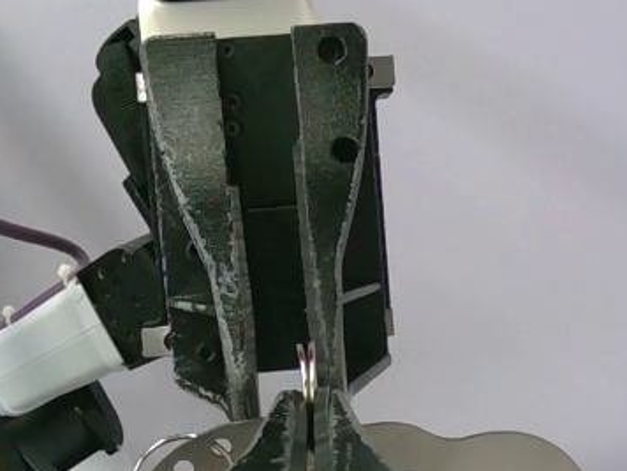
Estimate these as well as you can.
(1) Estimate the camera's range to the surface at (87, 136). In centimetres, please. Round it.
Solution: 70 cm
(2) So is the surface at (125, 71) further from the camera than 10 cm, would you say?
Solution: yes
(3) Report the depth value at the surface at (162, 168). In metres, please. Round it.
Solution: 0.21 m
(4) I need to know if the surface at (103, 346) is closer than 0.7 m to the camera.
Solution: yes
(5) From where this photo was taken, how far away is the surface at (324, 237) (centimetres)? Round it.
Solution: 21 cm
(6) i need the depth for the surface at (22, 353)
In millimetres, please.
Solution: 450 mm
